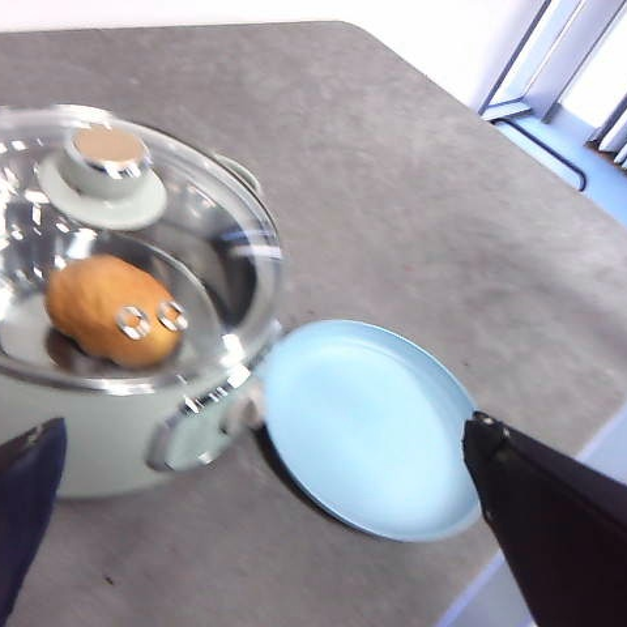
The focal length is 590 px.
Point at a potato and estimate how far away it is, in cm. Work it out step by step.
Position in the image: (111, 310)
Edge pixels: (48, 278), (179, 344)
Apparent size = √((179 − 48)² + (344 − 278)²) = 147 px
Actual size ≈ 9.5 cm
Distance from the camera = focal length × actual size / apparent size = 590 × 9.5 / 147 = 38.1 cm
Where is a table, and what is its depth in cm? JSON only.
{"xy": [389, 196], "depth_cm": 75.8}
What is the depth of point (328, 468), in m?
0.453
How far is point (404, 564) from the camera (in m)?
0.427
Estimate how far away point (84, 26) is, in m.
0.825
